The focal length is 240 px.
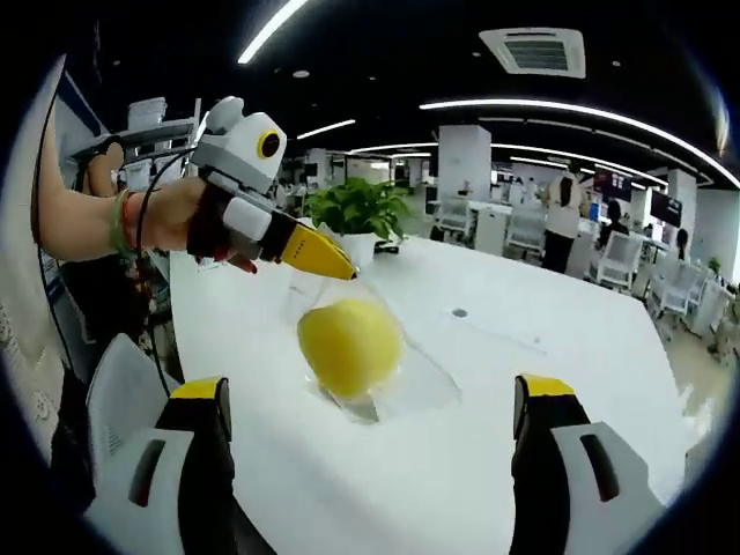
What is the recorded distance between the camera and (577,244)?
6.887 feet

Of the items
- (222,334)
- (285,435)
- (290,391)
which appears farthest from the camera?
(222,334)

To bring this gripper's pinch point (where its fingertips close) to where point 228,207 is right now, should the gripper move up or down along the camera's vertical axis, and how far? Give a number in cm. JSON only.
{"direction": "up", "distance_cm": 10.0}

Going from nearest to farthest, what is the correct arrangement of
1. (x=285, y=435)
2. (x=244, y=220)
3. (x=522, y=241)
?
(x=244, y=220) < (x=285, y=435) < (x=522, y=241)

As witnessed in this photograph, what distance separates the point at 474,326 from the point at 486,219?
2797 mm

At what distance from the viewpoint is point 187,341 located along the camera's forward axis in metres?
0.450

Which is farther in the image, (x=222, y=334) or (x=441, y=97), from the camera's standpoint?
(x=441, y=97)

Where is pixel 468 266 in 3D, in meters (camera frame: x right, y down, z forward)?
(0.382, -0.028, 0.907)

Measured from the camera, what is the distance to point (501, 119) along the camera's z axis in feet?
12.757

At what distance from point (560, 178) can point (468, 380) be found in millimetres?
2684

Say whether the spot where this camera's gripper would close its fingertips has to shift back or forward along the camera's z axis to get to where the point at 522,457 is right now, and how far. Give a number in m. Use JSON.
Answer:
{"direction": "back", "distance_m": 0.074}

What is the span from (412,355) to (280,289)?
1.533 feet

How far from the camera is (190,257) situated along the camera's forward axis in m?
1.083

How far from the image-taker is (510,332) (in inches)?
19.54

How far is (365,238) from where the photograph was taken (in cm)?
84.3

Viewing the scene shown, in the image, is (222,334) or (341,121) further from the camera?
(341,121)

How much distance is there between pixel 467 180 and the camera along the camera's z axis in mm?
4616

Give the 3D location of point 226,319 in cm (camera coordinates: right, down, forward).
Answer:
(-38.3, 12.1, 55.3)

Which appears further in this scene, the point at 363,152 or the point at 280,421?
the point at 363,152

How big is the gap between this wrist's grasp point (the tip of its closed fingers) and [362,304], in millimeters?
60

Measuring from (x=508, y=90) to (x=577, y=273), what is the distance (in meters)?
2.984

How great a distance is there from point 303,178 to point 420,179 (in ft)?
9.445

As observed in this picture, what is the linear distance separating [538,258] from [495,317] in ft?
8.893

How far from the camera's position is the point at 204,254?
0.618 feet

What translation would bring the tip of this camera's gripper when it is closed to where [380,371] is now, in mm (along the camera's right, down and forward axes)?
(-5, 13, 34)

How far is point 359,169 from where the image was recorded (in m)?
5.627

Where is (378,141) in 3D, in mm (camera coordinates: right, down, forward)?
(170, -3167, 5249)
